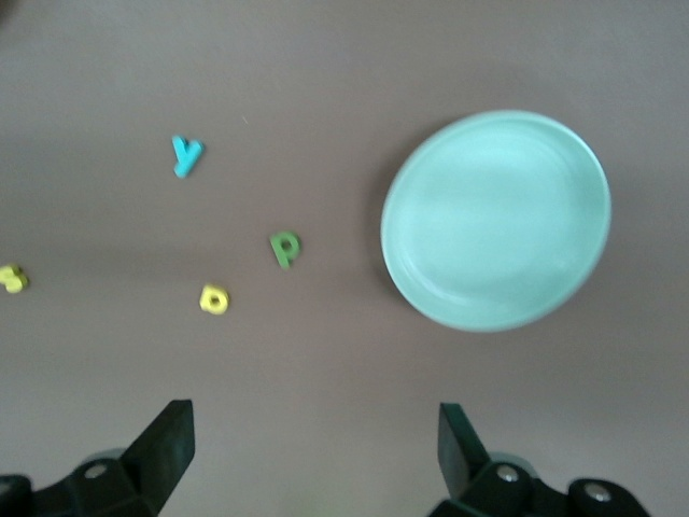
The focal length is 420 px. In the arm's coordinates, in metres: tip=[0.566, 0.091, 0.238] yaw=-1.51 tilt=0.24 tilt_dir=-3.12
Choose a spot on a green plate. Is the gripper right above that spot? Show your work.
Green plate: pixel (495, 221)
Going straight down, the gripper lands at: (334, 232)
Gap right in the image ≈ 0.148 m
Gap up in the image ≈ 0.011 m
Image right, in the arm's axes = (cos(yaw), sin(yaw)) = (cos(-1.51), sin(-1.51)) = (0.061, -0.998)
Image up, in the arm's axes = (-sin(yaw), cos(yaw)) = (0.998, 0.061)
Move = gap right · image right + gap up · image up = 0.148 · (0.061, -0.998) + 0.011 · (0.998, 0.061) = (0.020, -0.147) m
New position = tip + move = (0.566, 0.091) + (0.020, -0.147) = (0.586, -0.056) m
Length of the move = √(0.020² + (-0.147)²) = 0.148 m
Lined up (within 0.02 m)? 0.148 ≥ 0.02, so no
